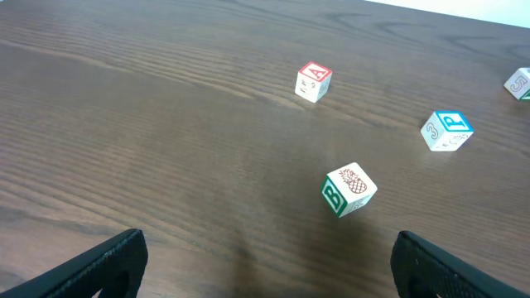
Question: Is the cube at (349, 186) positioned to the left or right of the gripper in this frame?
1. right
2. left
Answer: 1

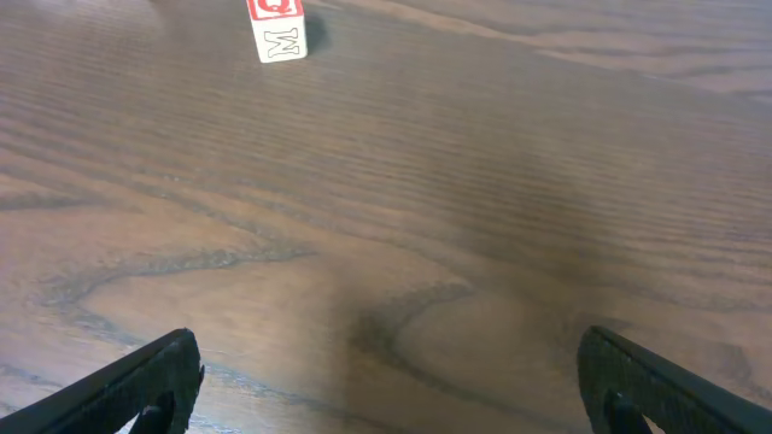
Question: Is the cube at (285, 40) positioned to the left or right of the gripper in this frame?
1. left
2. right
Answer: 1

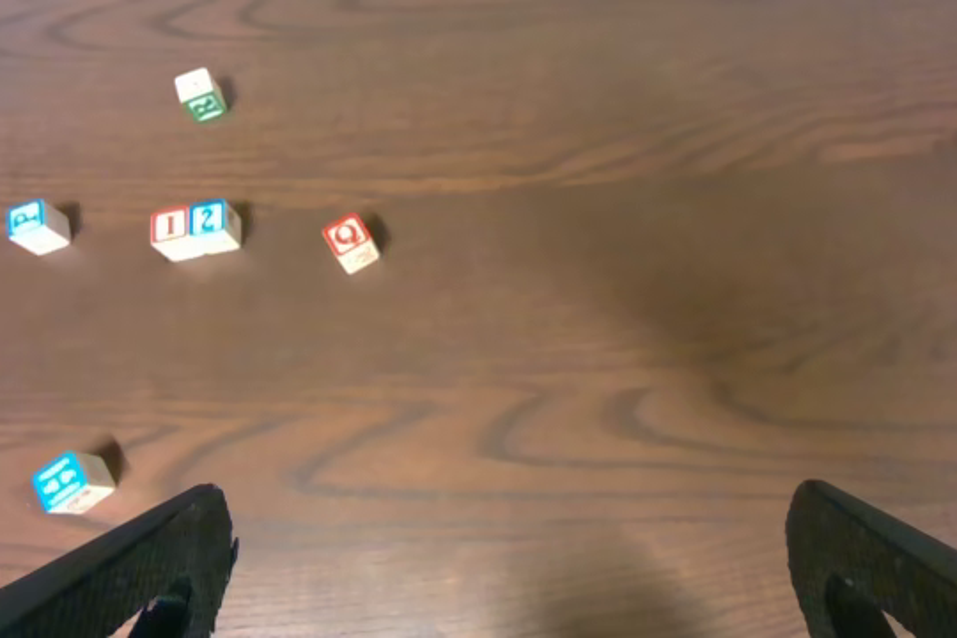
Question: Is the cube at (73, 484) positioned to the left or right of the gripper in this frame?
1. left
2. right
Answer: 1

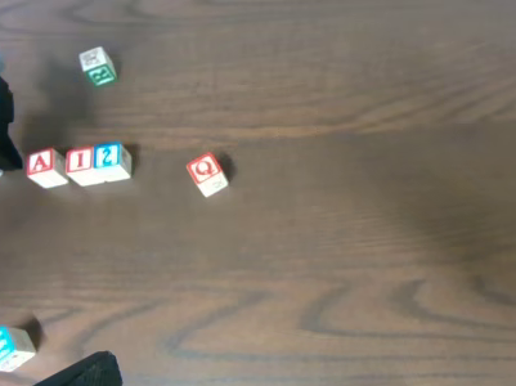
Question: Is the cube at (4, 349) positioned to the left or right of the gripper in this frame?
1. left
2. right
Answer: 1

